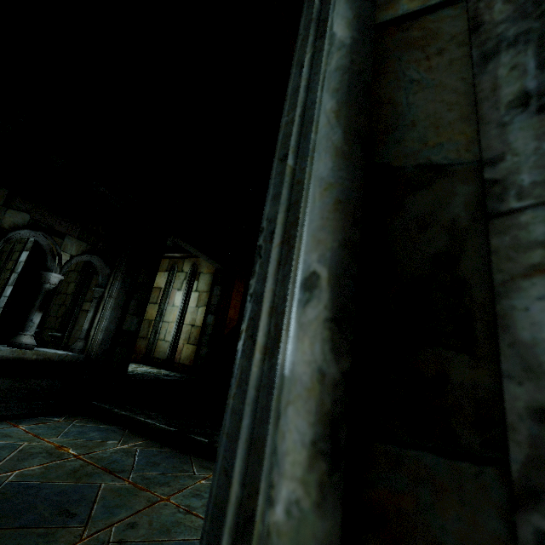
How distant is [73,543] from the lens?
1890mm

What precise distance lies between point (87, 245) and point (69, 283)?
249cm

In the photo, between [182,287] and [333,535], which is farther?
[182,287]

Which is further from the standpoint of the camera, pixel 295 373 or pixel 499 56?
pixel 499 56

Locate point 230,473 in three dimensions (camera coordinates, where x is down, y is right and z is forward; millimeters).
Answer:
(259, -55, 353)

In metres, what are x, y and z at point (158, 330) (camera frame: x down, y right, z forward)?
(2.08, -4.04, 9.70)

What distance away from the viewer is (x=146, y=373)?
7.13 meters

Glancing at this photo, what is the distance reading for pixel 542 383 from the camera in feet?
0.67

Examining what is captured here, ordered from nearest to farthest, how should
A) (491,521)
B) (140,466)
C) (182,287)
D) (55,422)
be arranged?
(491,521), (140,466), (55,422), (182,287)

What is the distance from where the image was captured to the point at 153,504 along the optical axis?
8.20 feet

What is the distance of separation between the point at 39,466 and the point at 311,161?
13.4 feet

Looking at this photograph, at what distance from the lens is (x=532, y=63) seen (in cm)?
28

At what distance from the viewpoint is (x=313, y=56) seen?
55 centimetres

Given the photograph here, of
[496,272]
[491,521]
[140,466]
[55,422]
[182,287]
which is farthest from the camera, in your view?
[182,287]

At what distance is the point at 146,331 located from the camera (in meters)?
9.96

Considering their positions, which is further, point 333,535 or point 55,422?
point 55,422

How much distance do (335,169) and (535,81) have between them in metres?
0.21

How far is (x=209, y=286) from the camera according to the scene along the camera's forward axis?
9.54m

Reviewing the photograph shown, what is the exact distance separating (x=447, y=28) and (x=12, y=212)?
5644 millimetres

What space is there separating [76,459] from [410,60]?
4.39 meters

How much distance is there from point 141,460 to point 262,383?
4047 mm

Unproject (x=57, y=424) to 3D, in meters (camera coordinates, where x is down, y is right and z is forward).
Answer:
(2.29, -3.23, 4.10)

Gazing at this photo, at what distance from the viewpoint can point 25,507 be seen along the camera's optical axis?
2.18 m
